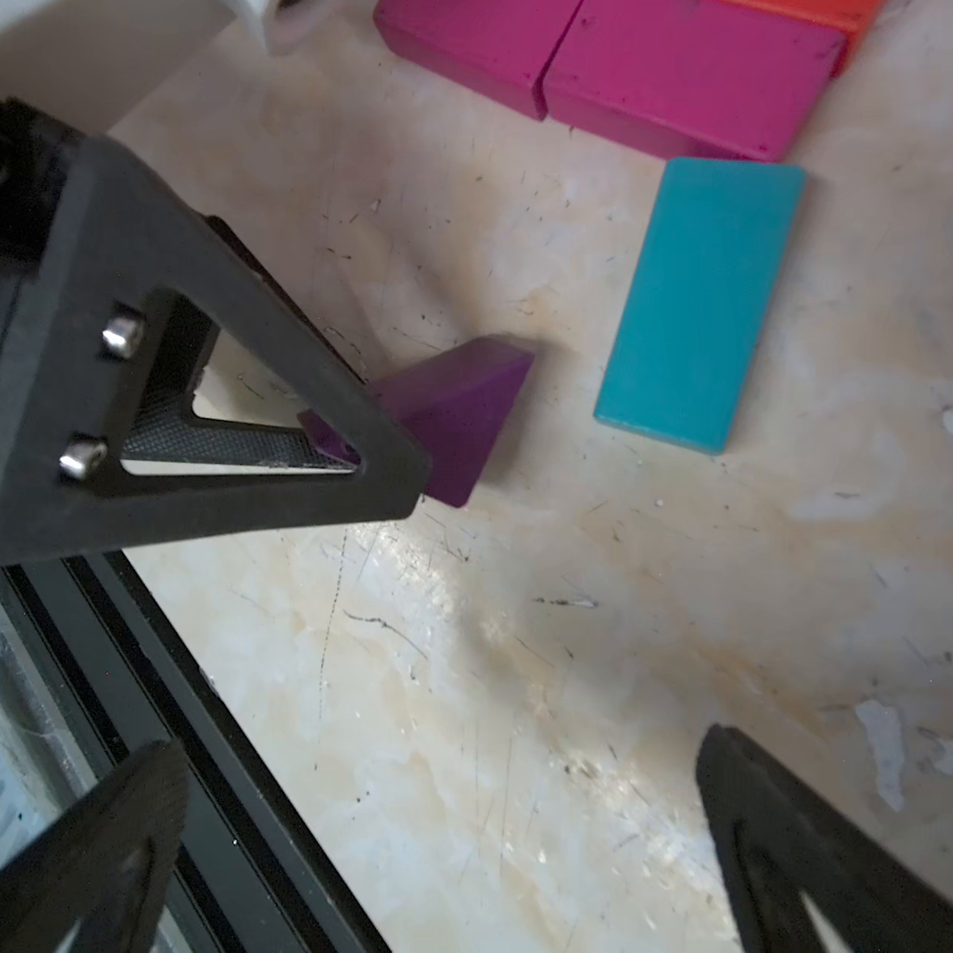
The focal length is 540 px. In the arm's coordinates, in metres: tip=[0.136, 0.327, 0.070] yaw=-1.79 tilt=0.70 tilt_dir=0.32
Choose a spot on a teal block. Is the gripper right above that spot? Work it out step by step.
Teal block: pixel (726, 206)
Spot straight below the gripper: (524, 680)
Gap right in the picture ≈ 0.053 m
Gap up in the picture ≈ 0.107 m
Picture right, in the arm's axes = (cos(yaw), sin(yaw)) = (cos(-1.79), sin(-1.79)) = (-0.217, -0.976)
Picture up, in the arm's axes = (-sin(yaw), cos(yaw)) = (0.976, -0.217)
Move = gap right * picture right + gap up * picture up = 0.053 * (-0.217, -0.976) + 0.107 * (0.976, -0.217) = (0.093, -0.075) m
Target = tip + move = (0.136, 0.327) + (0.093, -0.075) = (0.229, 0.252) m
Length of the move = sqrt(0.093^2 + (-0.075)^2) = 0.119 m
Lined up (within 0.02 m)? 0.119 >= 0.02, so no
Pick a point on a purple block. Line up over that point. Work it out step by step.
Purple block: pixel (451, 399)
Spot straight below the gripper: (524, 680)
Gap right in the picture ≈ -0.009 m
Gap up in the picture ≈ 0.067 m
Picture right, in the arm's axes = (cos(yaw), sin(yaw)) = (cos(-1.79), sin(-1.79)) = (-0.217, -0.976)
Picture up, in the arm's axes = (-sin(yaw), cos(yaw)) = (0.976, -0.217)
Move = gap right * picture right + gap up * picture up = -0.009 * (-0.217, -0.976) + 0.067 * (0.976, -0.217) = (0.067, -0.006) m
Target = tip + move = (0.136, 0.327) + (0.067, -0.006) = (0.203, 0.321) m
Length of the move = sqrt(0.067^2 + (-0.006)^2) = 0.067 m
Lined up to begin with (within 0.02 m)? 0.067 >= 0.02, so no
